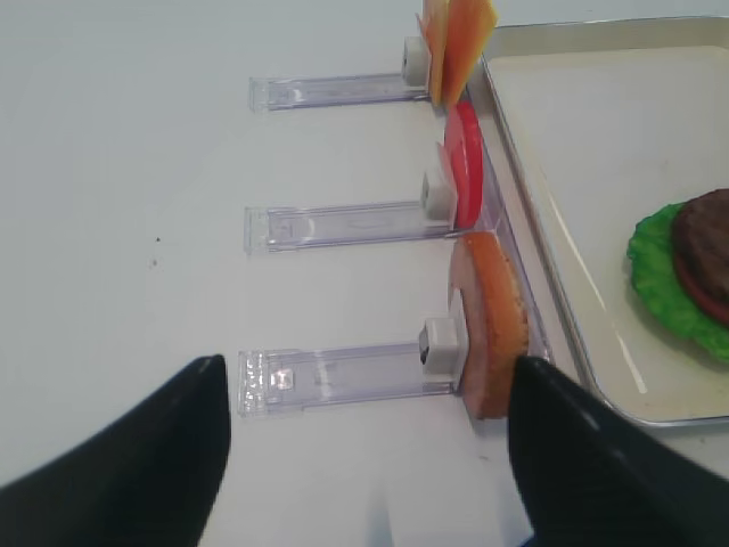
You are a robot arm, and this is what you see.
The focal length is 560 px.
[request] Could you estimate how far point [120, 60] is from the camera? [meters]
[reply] 0.530
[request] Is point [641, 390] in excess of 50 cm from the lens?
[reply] No
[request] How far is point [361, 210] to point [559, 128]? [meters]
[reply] 0.174
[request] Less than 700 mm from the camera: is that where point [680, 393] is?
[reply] Yes
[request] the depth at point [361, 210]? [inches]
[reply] 16.2
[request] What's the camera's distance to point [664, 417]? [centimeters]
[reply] 30.2
